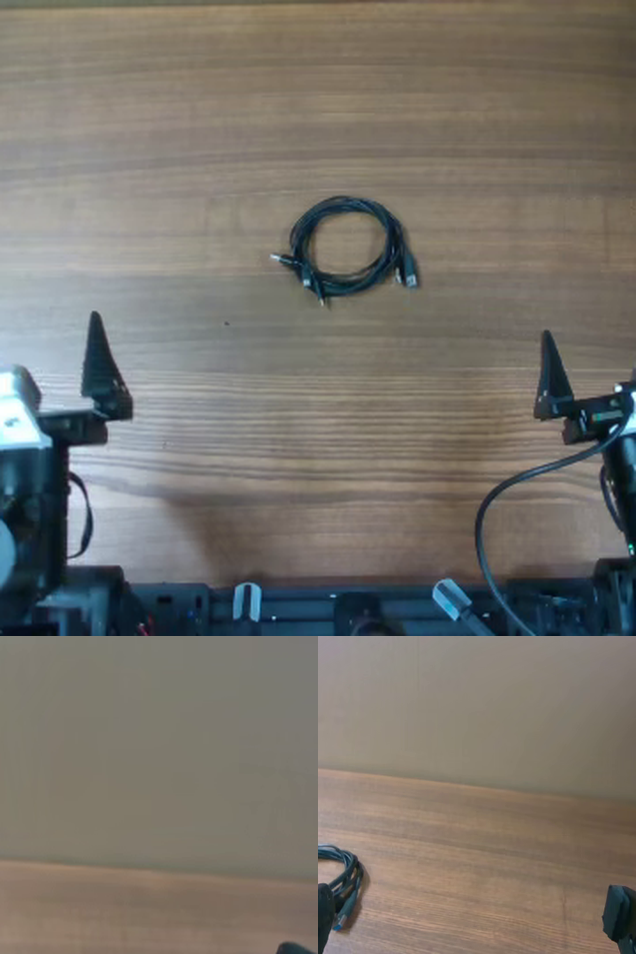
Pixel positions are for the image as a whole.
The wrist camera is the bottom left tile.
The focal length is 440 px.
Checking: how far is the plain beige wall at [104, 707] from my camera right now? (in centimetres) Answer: ~61.3 centimetres.
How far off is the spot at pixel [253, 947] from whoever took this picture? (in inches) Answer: ~22.3 inches.
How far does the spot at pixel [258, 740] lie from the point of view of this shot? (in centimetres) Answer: ~66.1 centimetres.
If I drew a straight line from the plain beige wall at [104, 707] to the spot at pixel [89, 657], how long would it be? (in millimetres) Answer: ~70 millimetres.
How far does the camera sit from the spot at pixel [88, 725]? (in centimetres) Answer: ~61.8 centimetres.
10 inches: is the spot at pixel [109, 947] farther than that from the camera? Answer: Yes.
